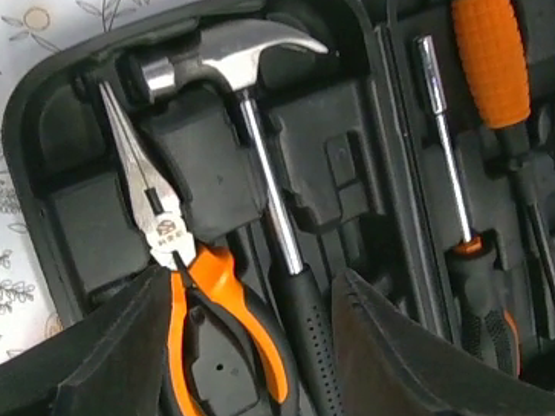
To push the orange handle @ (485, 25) off the nearer of the photo's left and right edges, which side of it do I poke, left or right? left
Is it false that the orange handle sits left of the photo's centre? yes
